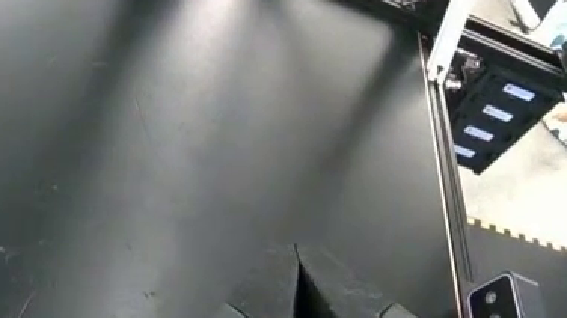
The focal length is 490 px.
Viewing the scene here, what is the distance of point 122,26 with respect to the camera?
0.451 metres

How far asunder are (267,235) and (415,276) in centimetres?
12.5

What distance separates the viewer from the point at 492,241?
5.852 feet

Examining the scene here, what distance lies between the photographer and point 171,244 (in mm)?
325

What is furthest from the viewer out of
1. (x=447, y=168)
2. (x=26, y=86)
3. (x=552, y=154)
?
(x=552, y=154)

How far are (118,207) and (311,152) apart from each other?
0.178 metres

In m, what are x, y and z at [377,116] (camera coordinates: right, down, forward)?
(0.095, -0.043, 0.508)

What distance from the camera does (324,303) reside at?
7.7 cm

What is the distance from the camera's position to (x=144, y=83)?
41.3 cm

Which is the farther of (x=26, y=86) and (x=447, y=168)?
(x=447, y=168)

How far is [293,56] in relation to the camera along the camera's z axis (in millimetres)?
521

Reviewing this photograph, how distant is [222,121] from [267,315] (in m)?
0.358

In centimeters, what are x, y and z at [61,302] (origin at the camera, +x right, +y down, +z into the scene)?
(-13.0, 8.4, 27.3)

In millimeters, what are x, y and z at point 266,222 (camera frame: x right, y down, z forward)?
(-14, 48, 368)

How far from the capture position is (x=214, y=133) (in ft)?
1.333

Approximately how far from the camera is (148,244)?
31.8cm

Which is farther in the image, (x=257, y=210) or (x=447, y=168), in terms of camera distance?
(x=447, y=168)

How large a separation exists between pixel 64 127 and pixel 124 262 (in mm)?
119

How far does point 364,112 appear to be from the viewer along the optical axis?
50.4cm

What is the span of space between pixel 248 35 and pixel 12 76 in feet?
0.774

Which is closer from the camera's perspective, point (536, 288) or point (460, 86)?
point (536, 288)

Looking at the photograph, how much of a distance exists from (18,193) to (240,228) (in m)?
0.151

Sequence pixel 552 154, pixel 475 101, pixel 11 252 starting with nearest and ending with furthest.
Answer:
pixel 11 252
pixel 475 101
pixel 552 154
